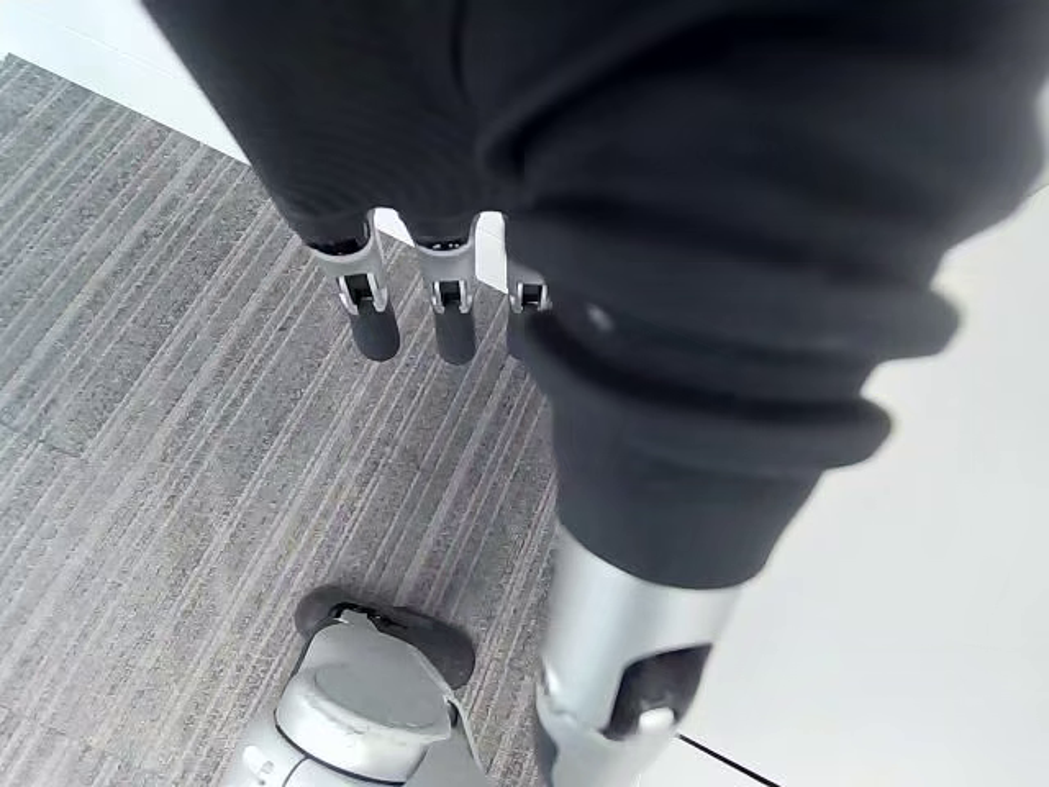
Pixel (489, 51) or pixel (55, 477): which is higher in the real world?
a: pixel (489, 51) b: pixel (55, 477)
a: pixel (489, 51)
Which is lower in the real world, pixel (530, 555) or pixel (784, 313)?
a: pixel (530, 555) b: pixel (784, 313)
a: pixel (530, 555)
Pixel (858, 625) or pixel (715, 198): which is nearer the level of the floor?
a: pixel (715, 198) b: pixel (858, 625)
b: pixel (858, 625)
